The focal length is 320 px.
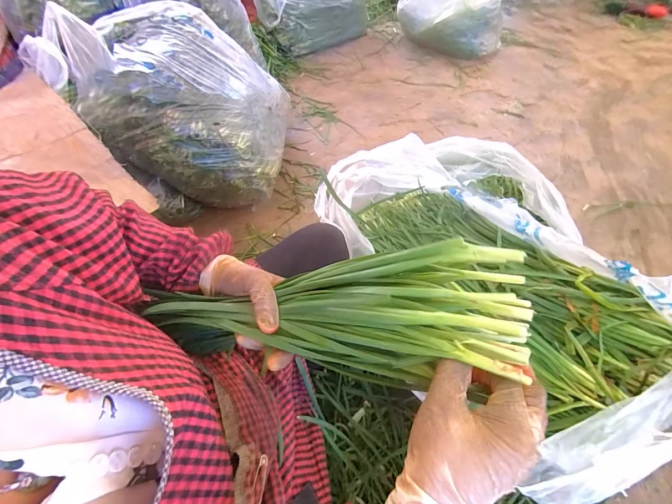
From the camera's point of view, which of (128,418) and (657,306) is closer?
(128,418)

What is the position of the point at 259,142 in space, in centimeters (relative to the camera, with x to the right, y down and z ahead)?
(-25.9, -36.9, 108.2)

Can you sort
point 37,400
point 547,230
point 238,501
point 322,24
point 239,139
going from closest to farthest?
point 37,400 < point 238,501 < point 547,230 < point 239,139 < point 322,24

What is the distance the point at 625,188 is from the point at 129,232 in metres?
1.736

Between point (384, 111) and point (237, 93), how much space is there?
2.474 ft

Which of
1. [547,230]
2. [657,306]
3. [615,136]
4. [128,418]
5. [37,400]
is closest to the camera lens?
[37,400]

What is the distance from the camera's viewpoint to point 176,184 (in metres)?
1.097

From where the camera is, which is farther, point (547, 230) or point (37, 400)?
point (547, 230)

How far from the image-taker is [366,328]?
278 millimetres

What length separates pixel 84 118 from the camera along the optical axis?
91.4 centimetres

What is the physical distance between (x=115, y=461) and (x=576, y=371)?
544mm

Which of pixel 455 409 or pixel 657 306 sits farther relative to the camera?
pixel 657 306

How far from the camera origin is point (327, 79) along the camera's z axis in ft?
5.993

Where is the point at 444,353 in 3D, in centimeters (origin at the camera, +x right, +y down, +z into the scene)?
(8.4, 7.9, 24.7)

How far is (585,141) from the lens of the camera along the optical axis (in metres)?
1.497

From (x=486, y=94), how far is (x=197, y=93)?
1.429m

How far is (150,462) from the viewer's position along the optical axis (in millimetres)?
232

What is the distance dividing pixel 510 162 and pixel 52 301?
101.3 centimetres

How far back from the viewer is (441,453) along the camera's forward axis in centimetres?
20.8

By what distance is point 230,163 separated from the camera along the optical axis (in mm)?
1020

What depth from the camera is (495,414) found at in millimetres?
219

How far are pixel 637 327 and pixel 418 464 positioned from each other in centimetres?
43.2

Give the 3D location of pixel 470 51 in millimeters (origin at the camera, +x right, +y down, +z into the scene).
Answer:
(776, -1156, 1836)
